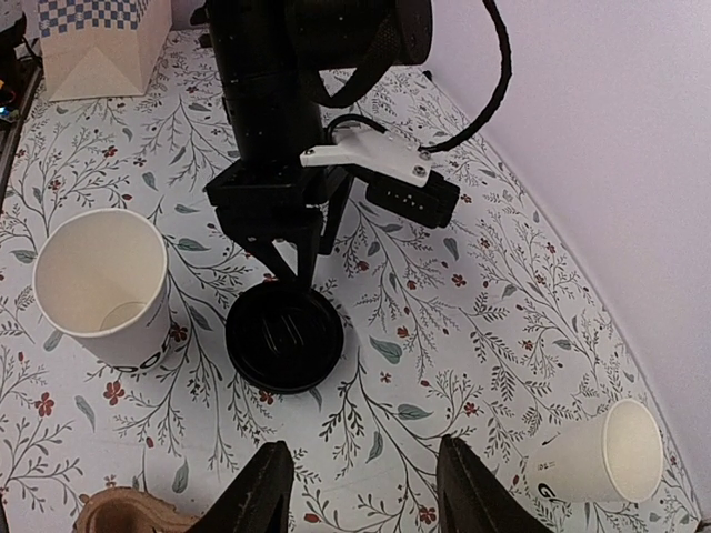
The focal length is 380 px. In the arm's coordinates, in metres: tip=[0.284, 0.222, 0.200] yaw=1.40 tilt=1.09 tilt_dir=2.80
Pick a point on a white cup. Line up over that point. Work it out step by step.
White cup: at (606, 460)
Going straight down, the gripper lands at: (283, 482)
Gap right in the picture ~ 0.211 m
Gap up in the picture ~ -0.009 m, ignoring height (the point only appears above the landing spot because of the viewpoint)
Picture right, in the arm's axes = (cos(yaw), sin(yaw)) = (cos(1.40), sin(1.40)) = (0.170, 0.985)
Picture up, in the arm's axes = (-sin(yaw), cos(yaw)) = (-0.985, 0.170)
Move = gap right * picture right + gap up * picture up = 0.211 * (0.170, 0.985) + (-0.009) * (-0.985, 0.170) = (0.045, 0.206) m
Target = tip + move = (0.284, 0.222) + (0.045, 0.206) = (0.329, 0.428) m
Length of the move = sqrt(0.045**2 + 0.206**2) = 0.211 m
Already lined up (within 0.02 m)? 0.211 >= 0.02, so no
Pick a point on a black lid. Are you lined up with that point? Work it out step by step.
Black lid: at (282, 328)
Going straight down, the gripper lands at: (283, 482)
Gap right in the picture ~ -0.009 m
Gap up in the picture ~ 0.119 m
Picture right, in the arm's axes = (cos(yaw), sin(yaw)) = (cos(1.40), sin(1.40)) = (0.170, 0.985)
Picture up, in the arm's axes = (-sin(yaw), cos(yaw)) = (-0.985, 0.170)
Move = gap right * picture right + gap up * picture up = -0.009 * (0.170, 0.985) + 0.119 * (-0.985, 0.170) = (-0.119, 0.011) m
Target = tip + move = (0.284, 0.222) + (-0.119, 0.011) = (0.165, 0.233) m
Length of the move = sqrt((-0.119)**2 + 0.011**2) = 0.120 m
Lined up (within 0.02 m)? 0.120 >= 0.02, so no
